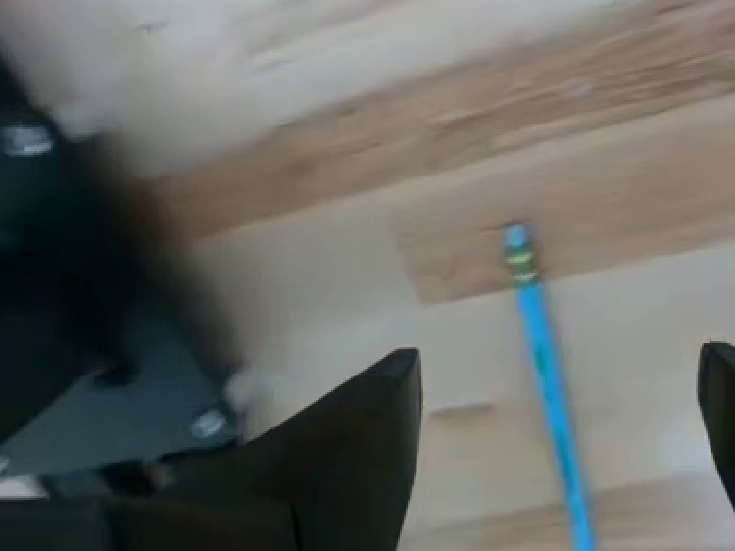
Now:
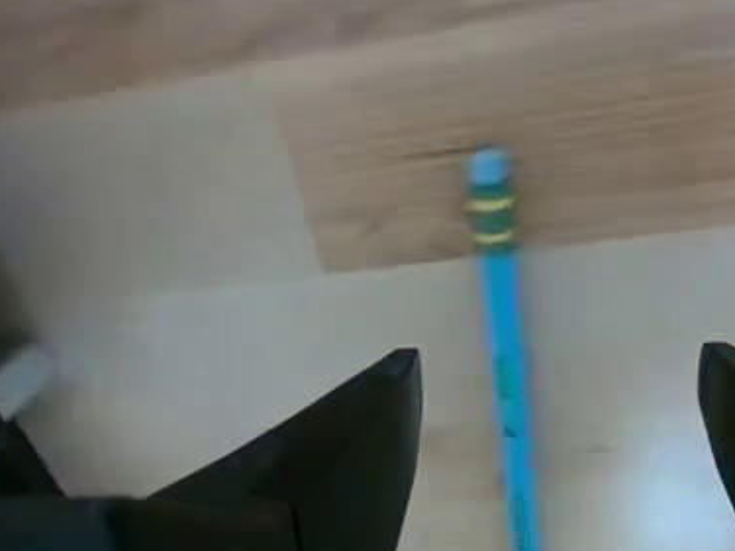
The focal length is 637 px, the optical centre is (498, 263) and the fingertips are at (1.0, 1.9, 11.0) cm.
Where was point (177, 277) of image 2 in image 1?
[332, 316]
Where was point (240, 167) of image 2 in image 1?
[367, 248]
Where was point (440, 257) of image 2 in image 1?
[493, 290]
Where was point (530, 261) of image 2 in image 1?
[549, 287]
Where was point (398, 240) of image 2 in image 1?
[466, 282]
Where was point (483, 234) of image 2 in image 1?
[518, 275]
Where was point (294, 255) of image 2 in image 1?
[401, 297]
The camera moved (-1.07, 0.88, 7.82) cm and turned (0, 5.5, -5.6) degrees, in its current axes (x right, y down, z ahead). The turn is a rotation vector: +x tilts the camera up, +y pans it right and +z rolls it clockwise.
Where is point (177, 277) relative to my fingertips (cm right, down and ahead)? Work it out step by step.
Same point in image 1: (332, 316)
Lens distortion: small
Corrected for the turn = (332, 316) rotated by (0, -5.5, 5.6) degrees = (260, 298)
Disparity in x = 260 − 177 = 83 px
Pixels from centre = 260 − 498 = -238 px
Depth = (focal length × move right − pixels from centre × move ahead) / disparity = (637 × (-1.07) − (-238) × 7.82) / 83 = (-681.59 − (-1861.16)) / 83 = 1179.57 / 83 = 14.2 cm
Right of the camera = (x − centre x) × depth / focal length = (177 − 498) × 14.2 / 637 = -7.2 cm
Down from the camera = (y − centre y) × depth / focal length = (277 − 263) × 14.2 / 637 = 0.3 cm
Offset = (right, down, depth) − fingertips = (-7.2, 0.3, 14.2) − (1.0, 1.9, 11.0) = (-8.2, -1.6, 3.2) cm
Between the fingers? no
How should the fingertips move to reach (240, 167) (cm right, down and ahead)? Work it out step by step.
Same point in image 1: (367, 248)
Lens distortion: small
Corrected for the turn = (367, 248) rotated by (0, -5.5, 5.6) degrees = (304, 232)
Disparity in y = 232 − 167 = 65 px
Pixels from centre = 232 − 263 = -31 px
Depth = (focal length × move down − pixels from centre × move ahead) / disparity = (637 × 0.88 − (-31) × 7.82) / 65 = (560.56 − (-242.42)) / 65 = 802.98 / 65 = 12.4 cm
Right of the camera = (x − centre x) × depth / focal length = (240 − 498) × 12.4 / 637 = -5.0 cm
Down from the camera = (y − centre y) × depth / focal length = (167 − 263) × 12.4 / 637 = -1.9 cm
Offset = (right, down, depth) − fingertips = (-5.0, -1.9, 12.4) − (1.0, 1.9, 11.0) = (-6.0, -3.8, 1.4) cm
Between the fingers? no
